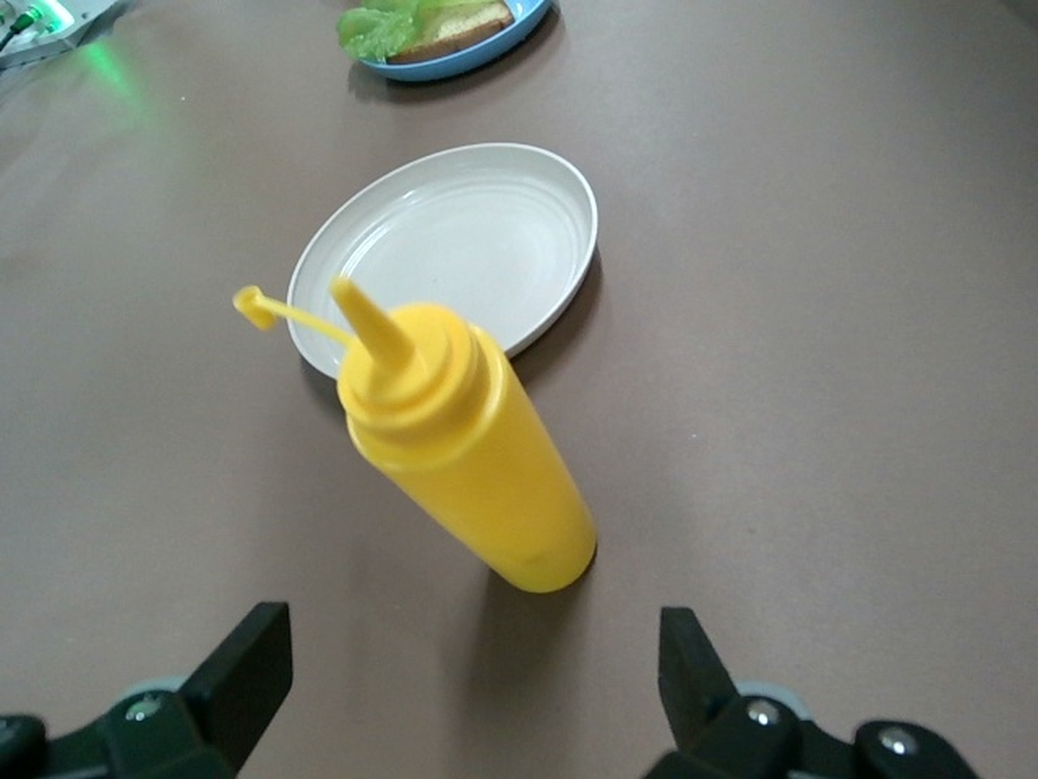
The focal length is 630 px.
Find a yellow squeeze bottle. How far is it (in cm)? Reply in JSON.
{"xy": [441, 414], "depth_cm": 15.4}
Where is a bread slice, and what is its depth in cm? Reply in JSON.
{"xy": [456, 28], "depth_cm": 54.1}
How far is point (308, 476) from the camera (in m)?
0.34
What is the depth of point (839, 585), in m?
0.24
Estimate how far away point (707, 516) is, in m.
0.27
